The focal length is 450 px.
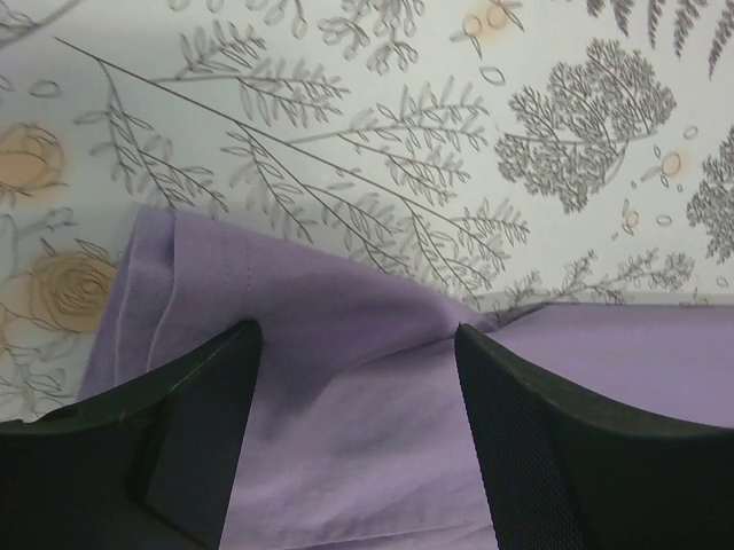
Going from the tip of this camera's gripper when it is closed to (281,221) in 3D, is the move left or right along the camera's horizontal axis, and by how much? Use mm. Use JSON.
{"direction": "left", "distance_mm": 23}

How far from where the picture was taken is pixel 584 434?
6.4 cm

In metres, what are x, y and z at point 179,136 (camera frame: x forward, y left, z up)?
(0.130, 0.052, 0.041)

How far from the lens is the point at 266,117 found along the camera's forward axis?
135 millimetres

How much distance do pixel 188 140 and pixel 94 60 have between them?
1.19 inches

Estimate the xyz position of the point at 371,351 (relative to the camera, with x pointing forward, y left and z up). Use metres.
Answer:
(0.163, -0.005, -0.026)

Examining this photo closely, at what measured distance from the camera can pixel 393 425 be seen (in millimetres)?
176

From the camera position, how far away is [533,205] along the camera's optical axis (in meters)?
0.167

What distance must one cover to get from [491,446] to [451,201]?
0.084 meters

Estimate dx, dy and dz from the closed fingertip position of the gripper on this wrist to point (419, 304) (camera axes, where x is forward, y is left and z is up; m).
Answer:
(0.010, -0.023, 0.009)

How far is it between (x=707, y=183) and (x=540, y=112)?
88 millimetres

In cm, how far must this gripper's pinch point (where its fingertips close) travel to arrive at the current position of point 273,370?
3.4

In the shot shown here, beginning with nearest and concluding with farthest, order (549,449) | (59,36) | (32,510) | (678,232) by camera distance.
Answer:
(32,510) → (549,449) → (59,36) → (678,232)

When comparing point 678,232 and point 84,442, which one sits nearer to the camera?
point 84,442

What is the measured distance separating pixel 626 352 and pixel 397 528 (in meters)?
0.126

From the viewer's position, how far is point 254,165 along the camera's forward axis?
0.138 metres

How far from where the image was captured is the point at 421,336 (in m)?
0.165

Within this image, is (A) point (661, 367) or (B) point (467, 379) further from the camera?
(A) point (661, 367)

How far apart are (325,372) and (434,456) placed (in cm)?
6.4

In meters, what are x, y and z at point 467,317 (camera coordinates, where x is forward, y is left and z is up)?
(0.170, -0.041, -0.015)

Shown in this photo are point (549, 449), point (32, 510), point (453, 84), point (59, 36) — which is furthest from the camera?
point (453, 84)

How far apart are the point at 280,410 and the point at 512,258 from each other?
104mm

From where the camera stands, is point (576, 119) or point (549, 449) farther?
point (576, 119)

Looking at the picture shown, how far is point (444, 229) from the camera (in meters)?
0.160

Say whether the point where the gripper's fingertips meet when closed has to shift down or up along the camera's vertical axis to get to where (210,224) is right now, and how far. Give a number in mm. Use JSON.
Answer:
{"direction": "up", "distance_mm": 35}

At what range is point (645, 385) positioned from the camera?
201 millimetres

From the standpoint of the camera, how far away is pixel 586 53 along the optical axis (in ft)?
0.507
